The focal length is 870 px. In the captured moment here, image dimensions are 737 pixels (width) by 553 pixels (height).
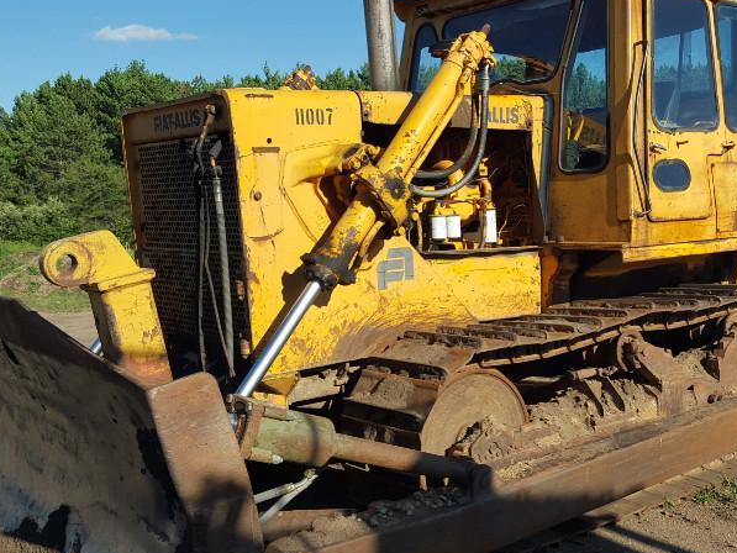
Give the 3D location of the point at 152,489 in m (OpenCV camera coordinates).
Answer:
(-0.74, 0.74, 3.08)

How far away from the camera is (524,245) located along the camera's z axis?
4993mm

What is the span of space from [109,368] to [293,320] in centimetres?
91

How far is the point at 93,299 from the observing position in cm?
333

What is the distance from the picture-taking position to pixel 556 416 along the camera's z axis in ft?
14.6

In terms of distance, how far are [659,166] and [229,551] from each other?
3220 mm

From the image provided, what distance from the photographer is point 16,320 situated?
358 centimetres

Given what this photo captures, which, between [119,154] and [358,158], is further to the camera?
[119,154]

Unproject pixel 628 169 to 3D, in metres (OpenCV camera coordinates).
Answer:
(1.41, -0.58, 4.64)

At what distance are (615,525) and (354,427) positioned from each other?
5.31ft

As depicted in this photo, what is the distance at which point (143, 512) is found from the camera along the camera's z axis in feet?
10.4

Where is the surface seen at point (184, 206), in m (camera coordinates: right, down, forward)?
(-0.91, -0.35, 4.41)

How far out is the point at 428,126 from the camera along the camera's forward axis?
13.6ft

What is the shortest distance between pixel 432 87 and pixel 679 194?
1666 millimetres

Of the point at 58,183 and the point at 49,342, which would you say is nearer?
the point at 49,342

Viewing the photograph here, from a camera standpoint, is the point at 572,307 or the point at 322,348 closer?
the point at 322,348

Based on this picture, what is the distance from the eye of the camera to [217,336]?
4.23 m

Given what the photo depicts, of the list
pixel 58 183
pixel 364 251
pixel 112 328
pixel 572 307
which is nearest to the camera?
pixel 112 328

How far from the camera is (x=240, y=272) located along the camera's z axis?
4.00 metres

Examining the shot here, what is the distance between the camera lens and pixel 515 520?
373cm

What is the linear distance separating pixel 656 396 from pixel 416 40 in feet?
9.63

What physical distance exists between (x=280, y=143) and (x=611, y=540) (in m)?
2.60

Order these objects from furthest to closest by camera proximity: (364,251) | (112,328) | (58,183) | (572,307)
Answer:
(58,183), (572,307), (364,251), (112,328)
